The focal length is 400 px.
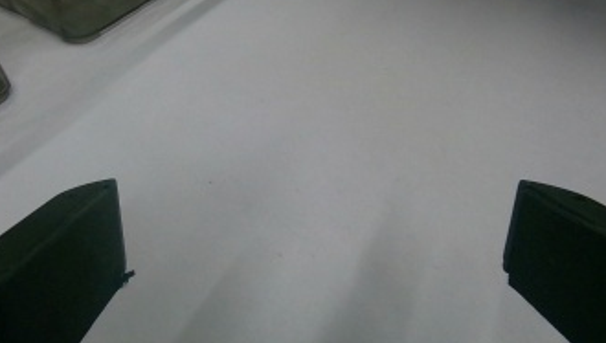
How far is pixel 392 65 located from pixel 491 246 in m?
0.108

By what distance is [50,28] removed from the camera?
7.31 inches

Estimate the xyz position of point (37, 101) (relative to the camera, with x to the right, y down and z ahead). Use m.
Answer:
(-0.115, -0.030, 0.163)

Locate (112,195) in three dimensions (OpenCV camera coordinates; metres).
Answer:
(-0.038, 0.005, 0.077)

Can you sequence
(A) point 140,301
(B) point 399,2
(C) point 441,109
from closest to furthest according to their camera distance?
(A) point 140,301 → (C) point 441,109 → (B) point 399,2

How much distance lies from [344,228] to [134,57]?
0.131 m

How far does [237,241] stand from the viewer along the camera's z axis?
5.49 inches

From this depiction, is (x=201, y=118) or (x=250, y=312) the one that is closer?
(x=250, y=312)

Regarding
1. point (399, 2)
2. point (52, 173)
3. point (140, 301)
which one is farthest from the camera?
point (399, 2)

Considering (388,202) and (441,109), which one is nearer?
(388,202)

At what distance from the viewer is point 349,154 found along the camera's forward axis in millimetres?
172

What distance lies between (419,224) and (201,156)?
0.090 metres

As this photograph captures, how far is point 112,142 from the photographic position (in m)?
0.157

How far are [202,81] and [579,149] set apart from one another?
183mm

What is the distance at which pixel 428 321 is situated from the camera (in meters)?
0.134

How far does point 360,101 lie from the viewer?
0.195m

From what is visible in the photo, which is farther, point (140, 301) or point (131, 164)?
point (131, 164)

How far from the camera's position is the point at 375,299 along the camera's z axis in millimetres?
135

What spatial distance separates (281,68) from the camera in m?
0.201

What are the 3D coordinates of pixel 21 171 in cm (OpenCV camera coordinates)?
(-10.6, 0.0, 14.1)

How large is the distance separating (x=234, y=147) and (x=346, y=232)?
5.7 cm

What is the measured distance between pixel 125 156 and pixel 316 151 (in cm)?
7.8

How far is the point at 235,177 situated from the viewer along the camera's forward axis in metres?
0.156
